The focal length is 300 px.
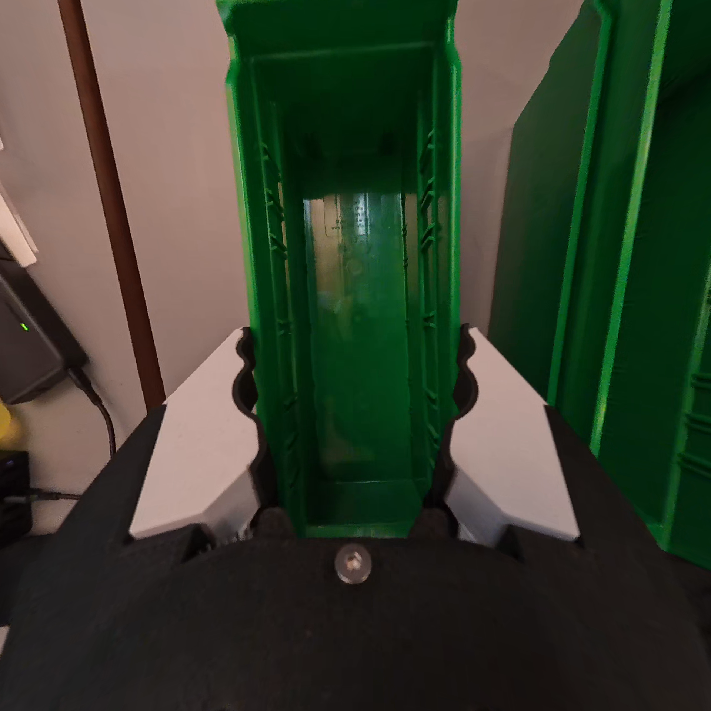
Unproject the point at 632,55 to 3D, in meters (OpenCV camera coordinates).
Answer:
(0.107, -0.116, 0.115)

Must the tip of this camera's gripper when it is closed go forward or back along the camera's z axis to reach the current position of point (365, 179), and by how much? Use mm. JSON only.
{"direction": "forward", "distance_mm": 65}

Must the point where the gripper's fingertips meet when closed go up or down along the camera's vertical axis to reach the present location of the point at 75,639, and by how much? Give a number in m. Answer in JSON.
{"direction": "down", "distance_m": 0.058}

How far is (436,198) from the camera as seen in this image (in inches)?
5.92

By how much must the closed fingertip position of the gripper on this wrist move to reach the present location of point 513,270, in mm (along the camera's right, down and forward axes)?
(107, -43, 52)

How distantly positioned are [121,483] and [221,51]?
30.4cm

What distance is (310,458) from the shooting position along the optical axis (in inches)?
7.96

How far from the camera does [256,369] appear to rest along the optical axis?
138mm

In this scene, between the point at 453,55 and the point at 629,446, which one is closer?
the point at 453,55

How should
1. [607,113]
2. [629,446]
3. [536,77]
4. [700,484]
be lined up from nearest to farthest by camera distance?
1. [607,113]
2. [700,484]
3. [629,446]
4. [536,77]

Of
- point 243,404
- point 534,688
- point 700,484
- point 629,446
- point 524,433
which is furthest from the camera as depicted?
point 629,446

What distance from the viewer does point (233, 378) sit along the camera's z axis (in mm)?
97

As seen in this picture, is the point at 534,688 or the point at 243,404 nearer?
the point at 534,688

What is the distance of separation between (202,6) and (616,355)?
398 millimetres

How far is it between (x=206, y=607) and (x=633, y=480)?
258 mm

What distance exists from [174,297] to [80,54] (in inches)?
7.44

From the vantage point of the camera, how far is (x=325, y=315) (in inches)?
8.76

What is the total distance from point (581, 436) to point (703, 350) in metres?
0.11

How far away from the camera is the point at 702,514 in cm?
15.9

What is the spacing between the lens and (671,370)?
0.18m

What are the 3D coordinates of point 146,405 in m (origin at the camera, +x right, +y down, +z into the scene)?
(-0.171, 0.041, 0.244)

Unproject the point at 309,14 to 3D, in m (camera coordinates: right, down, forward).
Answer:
(-0.020, -0.149, 0.131)

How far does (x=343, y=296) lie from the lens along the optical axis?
0.728 ft

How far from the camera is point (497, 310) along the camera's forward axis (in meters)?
0.23

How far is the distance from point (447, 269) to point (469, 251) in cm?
11.6

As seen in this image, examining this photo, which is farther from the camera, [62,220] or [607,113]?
[62,220]

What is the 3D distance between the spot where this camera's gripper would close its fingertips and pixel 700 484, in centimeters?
20.6
